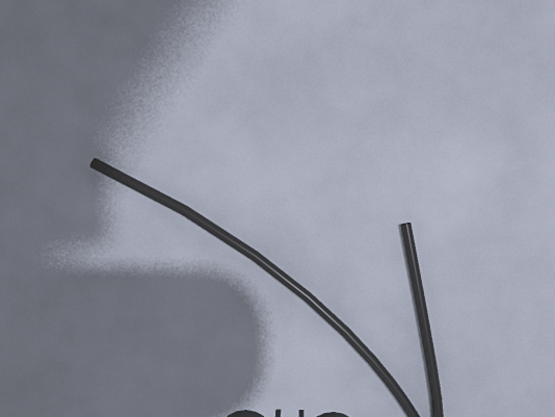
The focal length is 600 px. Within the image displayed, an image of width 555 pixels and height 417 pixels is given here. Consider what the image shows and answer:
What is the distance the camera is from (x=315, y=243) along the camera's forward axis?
11.58 inches

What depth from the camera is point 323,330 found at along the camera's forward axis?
0.296 m

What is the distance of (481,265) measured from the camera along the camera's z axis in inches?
11.54

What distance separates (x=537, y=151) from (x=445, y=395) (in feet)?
0.422

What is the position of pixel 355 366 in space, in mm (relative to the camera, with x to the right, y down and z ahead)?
(39, 78, 297)

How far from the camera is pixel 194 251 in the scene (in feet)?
0.969

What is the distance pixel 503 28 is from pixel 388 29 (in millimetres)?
56

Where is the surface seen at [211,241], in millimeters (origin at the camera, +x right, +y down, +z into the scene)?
(-32, 16, 295)

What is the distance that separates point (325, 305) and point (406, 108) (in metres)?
0.104

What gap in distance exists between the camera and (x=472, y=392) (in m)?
0.297

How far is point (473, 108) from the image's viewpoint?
289mm

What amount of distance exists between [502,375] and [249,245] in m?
0.140

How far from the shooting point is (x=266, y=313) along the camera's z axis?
29.6cm

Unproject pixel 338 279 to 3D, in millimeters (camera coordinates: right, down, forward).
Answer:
(30, 35, 295)

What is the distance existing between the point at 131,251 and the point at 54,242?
0.123ft

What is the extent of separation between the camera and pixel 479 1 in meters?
0.286

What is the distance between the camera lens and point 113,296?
29.7 cm
